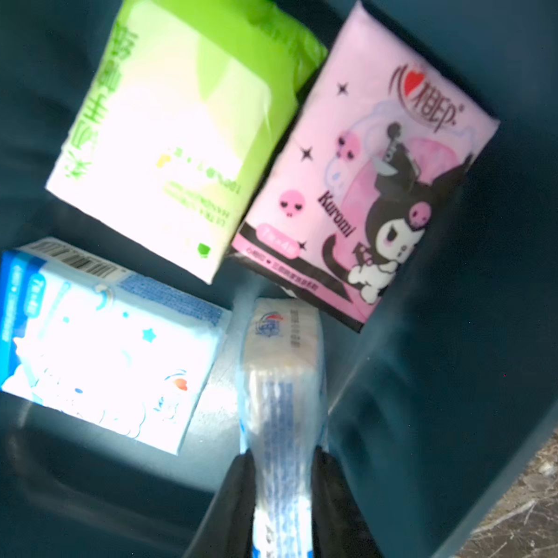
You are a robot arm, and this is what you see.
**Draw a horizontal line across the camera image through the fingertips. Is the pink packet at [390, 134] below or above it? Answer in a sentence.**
The pink packet at [390, 134] appears above the fingertips in the camera image.

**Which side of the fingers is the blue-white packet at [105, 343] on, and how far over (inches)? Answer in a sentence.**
For the fingers to line up with the blue-white packet at [105, 343], the hand should shift 2.3 inches to the left.

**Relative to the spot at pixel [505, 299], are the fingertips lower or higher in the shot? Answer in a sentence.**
In the shot, the fingertips appear lower than the spot at pixel [505, 299].

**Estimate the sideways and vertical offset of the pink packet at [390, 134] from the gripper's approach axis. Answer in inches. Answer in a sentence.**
Aligning the claw with the pink packet at [390, 134] in gripper coordinates takes 1.2 inches to the right and 3.3 inches up.

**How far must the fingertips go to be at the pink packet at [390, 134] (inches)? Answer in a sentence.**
The pink packet at [390, 134] sits 3.7 inches from the gripper's fingertips.

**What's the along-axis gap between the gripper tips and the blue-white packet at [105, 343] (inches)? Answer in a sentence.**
To be level with the blue-white packet at [105, 343], the gripper must still advance 0.9 inches.

